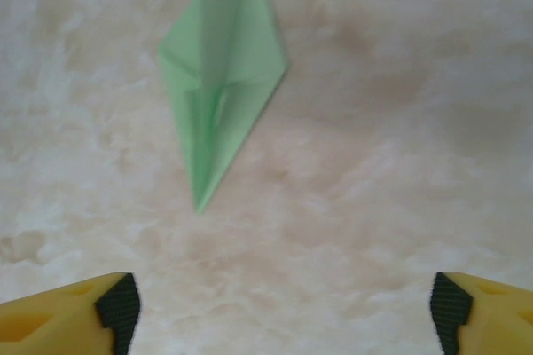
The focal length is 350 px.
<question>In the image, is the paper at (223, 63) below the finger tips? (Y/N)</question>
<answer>N</answer>
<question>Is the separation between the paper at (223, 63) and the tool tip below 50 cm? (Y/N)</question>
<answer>Y</answer>
